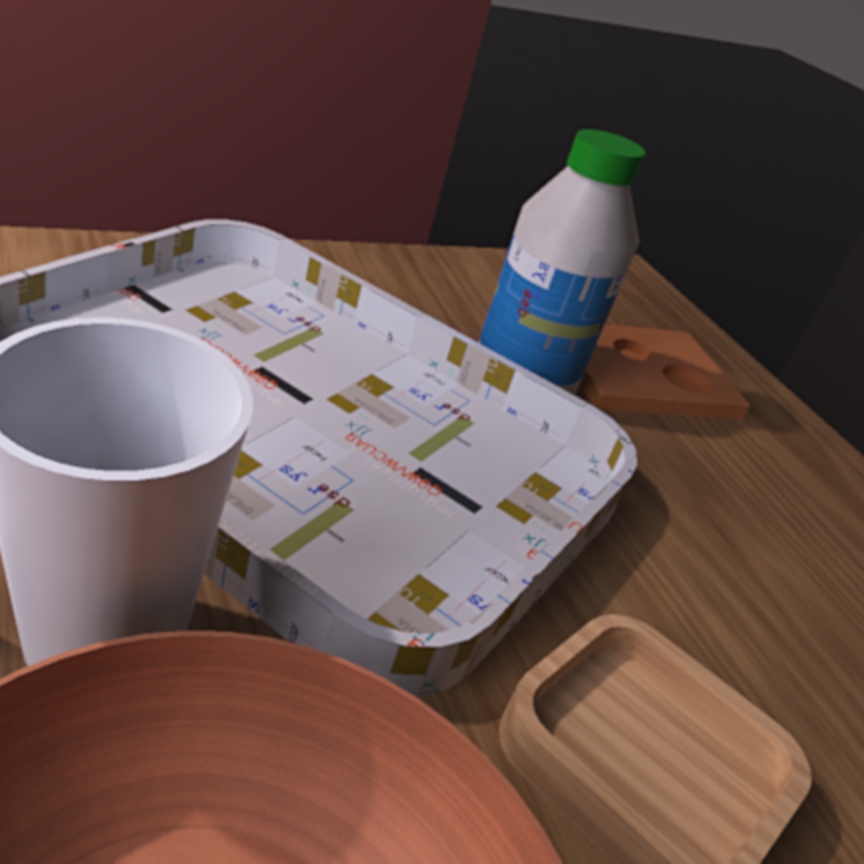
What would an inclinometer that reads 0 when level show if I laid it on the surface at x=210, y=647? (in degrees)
89

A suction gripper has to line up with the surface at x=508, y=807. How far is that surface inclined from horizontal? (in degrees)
88

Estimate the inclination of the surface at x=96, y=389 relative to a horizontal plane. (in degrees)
84

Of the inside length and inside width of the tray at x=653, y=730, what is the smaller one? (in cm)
6

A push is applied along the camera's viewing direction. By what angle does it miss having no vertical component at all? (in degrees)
35

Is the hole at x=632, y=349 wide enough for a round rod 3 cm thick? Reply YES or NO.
NO

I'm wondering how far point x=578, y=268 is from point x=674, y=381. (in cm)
13

